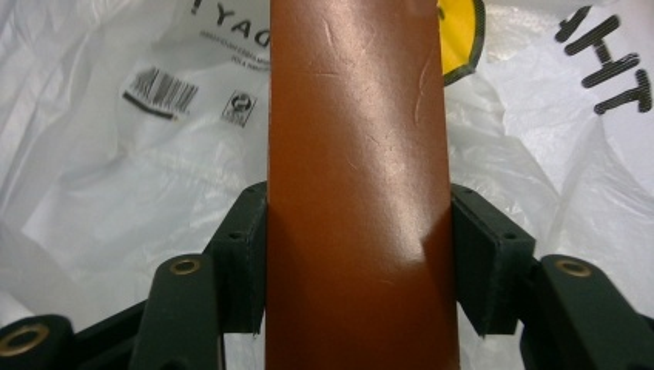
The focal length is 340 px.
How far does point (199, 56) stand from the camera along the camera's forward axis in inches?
7.76

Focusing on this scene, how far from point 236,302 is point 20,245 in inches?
5.89

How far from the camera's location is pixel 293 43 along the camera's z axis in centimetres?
9.4

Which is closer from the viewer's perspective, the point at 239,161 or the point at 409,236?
the point at 409,236

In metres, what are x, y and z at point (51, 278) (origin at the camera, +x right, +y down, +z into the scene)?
(-0.128, 0.044, 0.154)

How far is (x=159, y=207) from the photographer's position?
0.172 meters

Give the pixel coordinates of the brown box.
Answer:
[358, 154]

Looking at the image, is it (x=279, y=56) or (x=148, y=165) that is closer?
(x=279, y=56)

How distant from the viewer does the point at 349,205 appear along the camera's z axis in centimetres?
8.8

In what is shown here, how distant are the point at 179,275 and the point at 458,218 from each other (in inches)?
2.62

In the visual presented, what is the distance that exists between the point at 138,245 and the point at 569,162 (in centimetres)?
27.0

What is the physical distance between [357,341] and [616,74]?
1.029 ft

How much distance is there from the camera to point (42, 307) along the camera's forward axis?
0.494ft

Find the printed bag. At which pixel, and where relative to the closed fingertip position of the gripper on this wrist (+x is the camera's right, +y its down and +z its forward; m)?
[139, 154], offset (-0.109, -0.022, 0.066)

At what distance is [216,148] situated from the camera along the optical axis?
0.608 feet

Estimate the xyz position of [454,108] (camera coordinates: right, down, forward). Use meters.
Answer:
(0.084, -0.050, 0.220)

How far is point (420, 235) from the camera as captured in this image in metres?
0.088

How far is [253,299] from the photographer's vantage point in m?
0.075

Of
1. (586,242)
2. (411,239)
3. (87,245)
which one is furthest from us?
(586,242)
